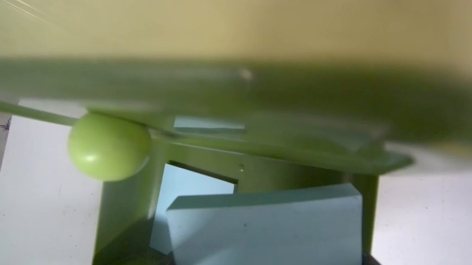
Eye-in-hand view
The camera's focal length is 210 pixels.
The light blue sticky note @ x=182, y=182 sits 12 centimeters from the gripper's fingertips.
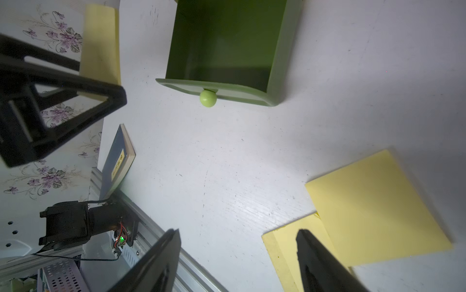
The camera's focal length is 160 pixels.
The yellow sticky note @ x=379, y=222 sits 14 centimeters from the gripper's fingertips.
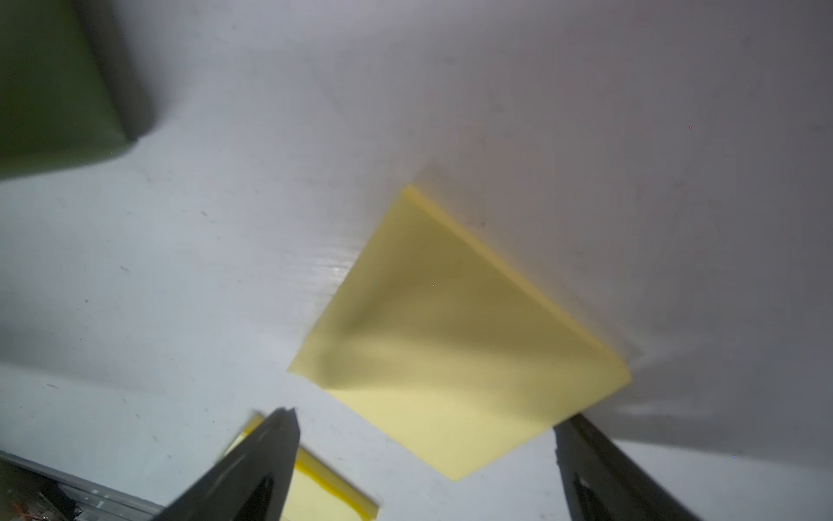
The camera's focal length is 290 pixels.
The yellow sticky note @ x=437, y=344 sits 3 centimeters from the gripper's fingertips.
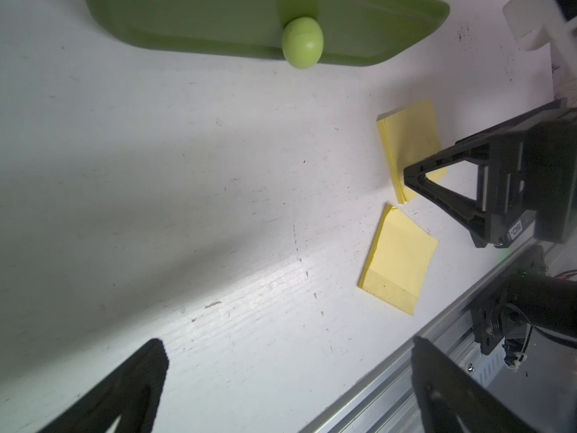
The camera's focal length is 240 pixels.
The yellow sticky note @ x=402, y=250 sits 17 centimeters from the gripper's fingertips.
